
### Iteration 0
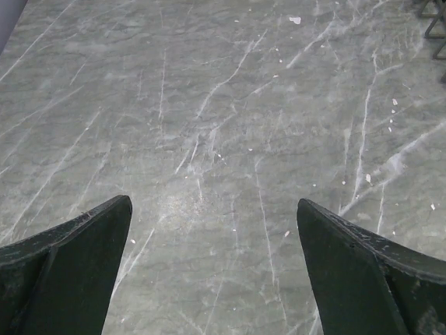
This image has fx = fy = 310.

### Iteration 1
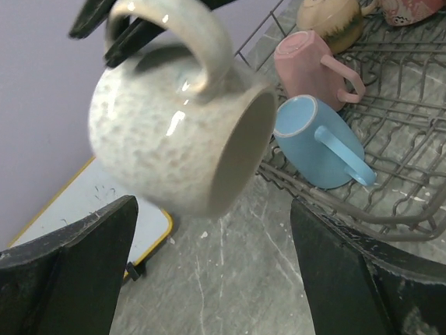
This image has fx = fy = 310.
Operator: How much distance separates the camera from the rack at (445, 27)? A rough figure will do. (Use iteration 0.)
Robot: 310 mm
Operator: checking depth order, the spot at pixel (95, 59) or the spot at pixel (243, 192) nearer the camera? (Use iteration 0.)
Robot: the spot at pixel (243, 192)
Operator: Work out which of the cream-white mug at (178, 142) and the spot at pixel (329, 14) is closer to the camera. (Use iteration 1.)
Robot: the cream-white mug at (178, 142)
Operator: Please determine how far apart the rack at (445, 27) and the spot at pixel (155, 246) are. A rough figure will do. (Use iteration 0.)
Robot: 349 mm
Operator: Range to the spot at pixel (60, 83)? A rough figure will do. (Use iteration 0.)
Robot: 305 mm
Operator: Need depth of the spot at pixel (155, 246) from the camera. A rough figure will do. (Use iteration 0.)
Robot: 227 mm
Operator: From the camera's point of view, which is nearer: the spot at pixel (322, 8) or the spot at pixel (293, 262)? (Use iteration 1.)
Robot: the spot at pixel (293, 262)
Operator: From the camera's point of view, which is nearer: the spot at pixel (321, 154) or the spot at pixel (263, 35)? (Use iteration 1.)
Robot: the spot at pixel (321, 154)
